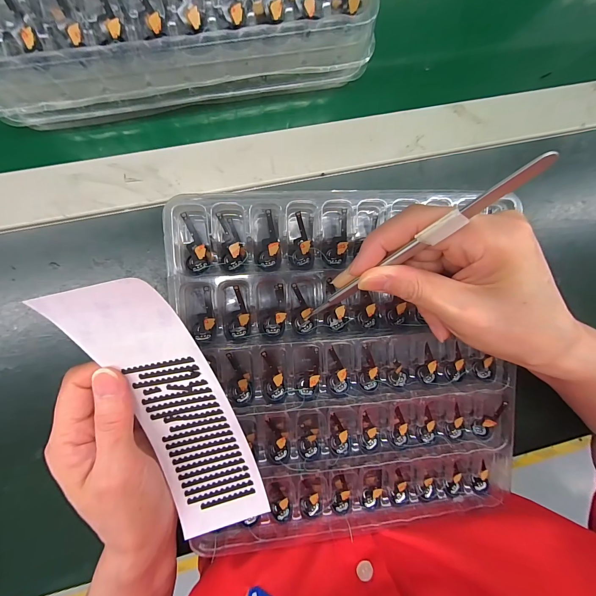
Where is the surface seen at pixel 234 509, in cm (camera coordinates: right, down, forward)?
(-4.5, 14.8, 21.0)

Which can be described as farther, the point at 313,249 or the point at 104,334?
the point at 313,249

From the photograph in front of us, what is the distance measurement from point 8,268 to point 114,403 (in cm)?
15.4

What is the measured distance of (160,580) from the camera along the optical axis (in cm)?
22.9

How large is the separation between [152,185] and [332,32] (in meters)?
0.164

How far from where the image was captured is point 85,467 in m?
0.167

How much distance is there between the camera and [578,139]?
0.905 feet

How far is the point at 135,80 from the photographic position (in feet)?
0.624

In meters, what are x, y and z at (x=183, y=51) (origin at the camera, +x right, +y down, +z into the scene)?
(-0.071, -0.152, 0.185)

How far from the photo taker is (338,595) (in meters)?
0.199

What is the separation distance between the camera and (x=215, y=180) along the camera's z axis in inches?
9.50

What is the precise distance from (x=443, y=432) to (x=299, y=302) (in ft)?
0.536

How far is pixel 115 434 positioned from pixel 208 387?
0.055m

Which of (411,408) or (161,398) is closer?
(161,398)

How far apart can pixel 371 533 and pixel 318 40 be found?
356 mm

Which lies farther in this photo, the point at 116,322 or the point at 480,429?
the point at 480,429

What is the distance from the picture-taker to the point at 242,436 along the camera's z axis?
0.654 feet

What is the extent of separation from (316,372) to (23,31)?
27.5 cm

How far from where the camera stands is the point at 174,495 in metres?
0.206

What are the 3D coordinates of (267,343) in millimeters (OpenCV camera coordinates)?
(-22, 33, 219)

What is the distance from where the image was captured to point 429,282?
0.527 ft

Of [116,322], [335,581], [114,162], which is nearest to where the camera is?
[116,322]

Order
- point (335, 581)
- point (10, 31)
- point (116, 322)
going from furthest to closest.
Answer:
point (335, 581) > point (10, 31) > point (116, 322)
